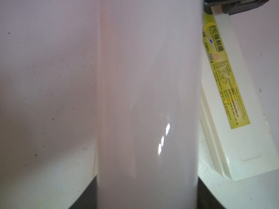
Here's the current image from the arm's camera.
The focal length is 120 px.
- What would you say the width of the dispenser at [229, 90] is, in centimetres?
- About 8.0 centimetres across.
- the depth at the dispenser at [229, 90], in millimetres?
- The depth is 169 millimetres.
